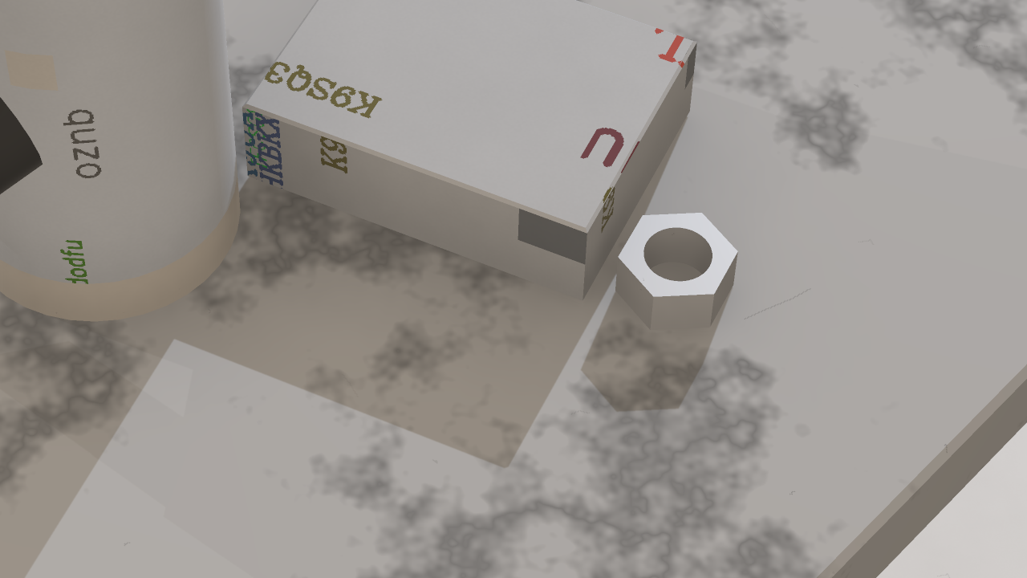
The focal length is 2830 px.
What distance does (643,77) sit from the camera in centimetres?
70.9

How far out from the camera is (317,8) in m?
0.721

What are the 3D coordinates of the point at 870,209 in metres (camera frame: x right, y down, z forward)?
(0.091, -0.020, 0.721)

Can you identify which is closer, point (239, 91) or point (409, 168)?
point (409, 168)

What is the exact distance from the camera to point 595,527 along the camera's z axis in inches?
25.95

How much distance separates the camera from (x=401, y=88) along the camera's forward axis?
0.705m

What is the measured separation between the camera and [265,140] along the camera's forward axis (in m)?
0.707

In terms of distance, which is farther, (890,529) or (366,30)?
(366,30)

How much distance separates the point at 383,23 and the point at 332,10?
0.014 metres

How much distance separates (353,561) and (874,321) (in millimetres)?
145

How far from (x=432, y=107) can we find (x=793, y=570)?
147 mm

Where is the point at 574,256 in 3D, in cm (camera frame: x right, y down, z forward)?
(1.5, -0.8, 68.7)

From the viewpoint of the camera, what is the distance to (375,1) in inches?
28.48

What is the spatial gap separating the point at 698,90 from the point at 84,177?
0.177 meters

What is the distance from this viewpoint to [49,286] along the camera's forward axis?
0.684 m

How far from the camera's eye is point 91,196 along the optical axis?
25.83 inches
